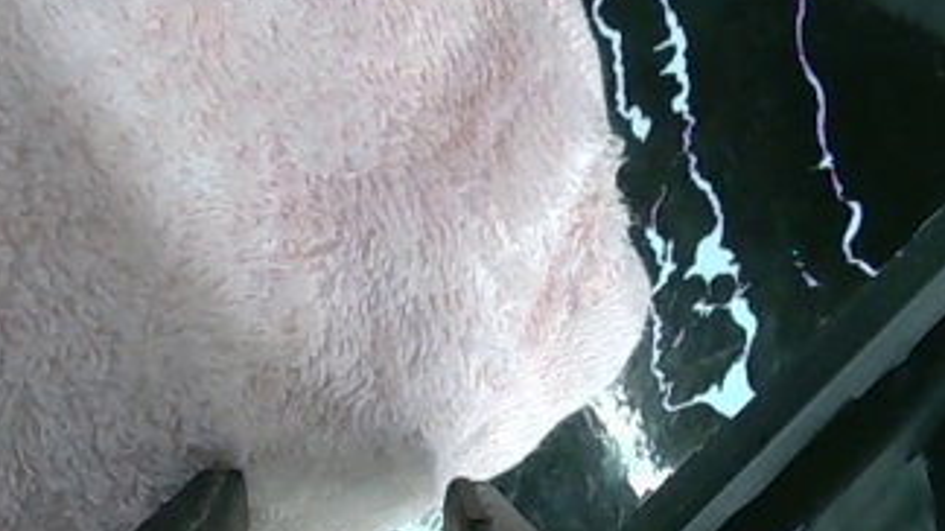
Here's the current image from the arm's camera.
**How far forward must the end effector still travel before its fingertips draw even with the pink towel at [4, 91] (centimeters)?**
Something like 1.7 cm.

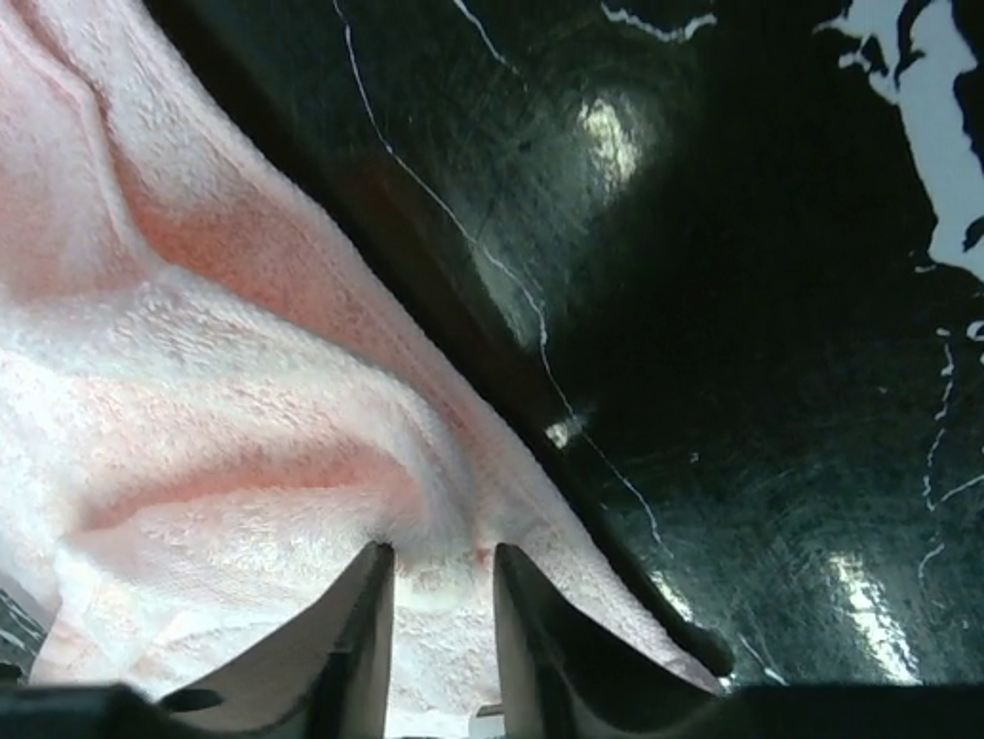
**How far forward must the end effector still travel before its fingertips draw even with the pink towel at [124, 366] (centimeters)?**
Something like 2.7 cm.

